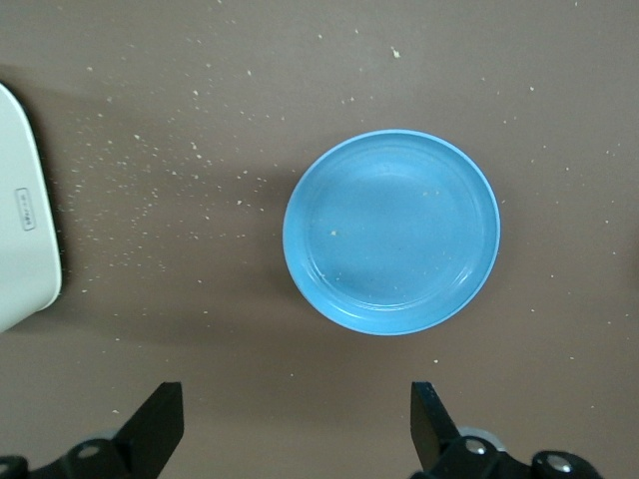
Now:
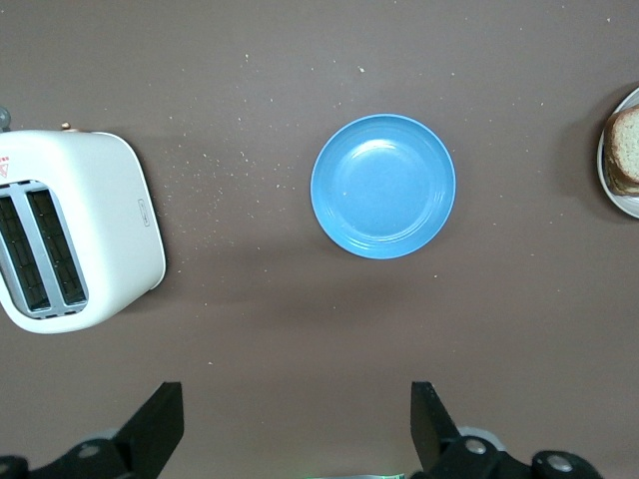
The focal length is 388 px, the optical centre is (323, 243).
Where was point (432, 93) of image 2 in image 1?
[494, 111]
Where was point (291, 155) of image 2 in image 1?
[265, 161]
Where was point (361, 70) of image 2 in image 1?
[396, 54]
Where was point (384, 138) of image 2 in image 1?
[408, 164]
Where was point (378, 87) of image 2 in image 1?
[416, 85]
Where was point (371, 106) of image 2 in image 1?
[399, 112]
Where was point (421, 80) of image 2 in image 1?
[482, 88]
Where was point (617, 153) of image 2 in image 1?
out of view
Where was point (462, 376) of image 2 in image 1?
out of view
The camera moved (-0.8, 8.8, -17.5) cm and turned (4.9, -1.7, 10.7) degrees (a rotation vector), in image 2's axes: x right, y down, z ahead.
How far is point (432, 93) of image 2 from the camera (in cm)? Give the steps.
In image 1: (494, 111)
Lens distortion: small
Corrected for the turn = (494, 111) rotated by (-4.9, 1.7, -10.7) degrees = (479, 116)
Shift in x = 479 − 432 = 47 px
Pixels from centre = 479 − 323 = 156 px
Depth = (focal length × move right − pixels from centre × move ahead) ÷ shift = (388 × (-0.8) − 156 × (-17.5)) ÷ 47 = (-310.4 − (-2730)) ÷ 47 = 2419.6 ÷ 47 = 51.5 cm
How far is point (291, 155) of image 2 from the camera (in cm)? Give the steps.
In image 1: (265, 161)
Lens distortion: small
Corrected for the turn = (265, 161) rotated by (-4.9, 1.7, -10.7) degrees = (266, 206)
Shift in y = 206 − 155 = 51 px
Pixels from centre = 206 − 243 = -37 px
Depth = (focal length × move down − pixels from centre × move ahead) ÷ shift = (388 × 8.8 − (-37) × (-17.5)) ÷ 51 = (3414.4 − 647.5) ÷ 51 = 2766.9 ÷ 51 = 54.3 cm
